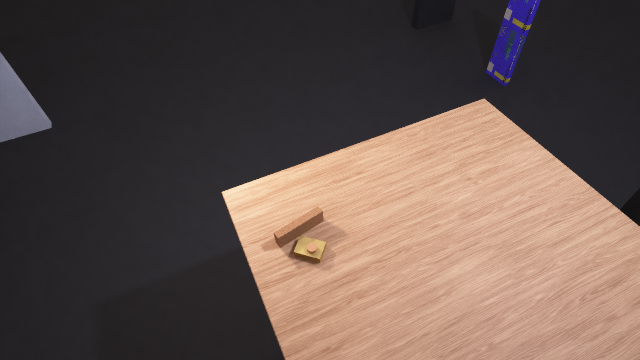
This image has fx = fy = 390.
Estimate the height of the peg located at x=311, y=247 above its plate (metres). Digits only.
0.010
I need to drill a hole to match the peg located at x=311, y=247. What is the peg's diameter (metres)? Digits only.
0.026
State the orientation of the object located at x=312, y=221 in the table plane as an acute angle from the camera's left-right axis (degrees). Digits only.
36
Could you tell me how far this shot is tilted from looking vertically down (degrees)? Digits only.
41
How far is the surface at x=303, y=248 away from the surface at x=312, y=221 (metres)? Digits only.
0.080
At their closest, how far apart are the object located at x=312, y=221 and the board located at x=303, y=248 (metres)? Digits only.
0.010
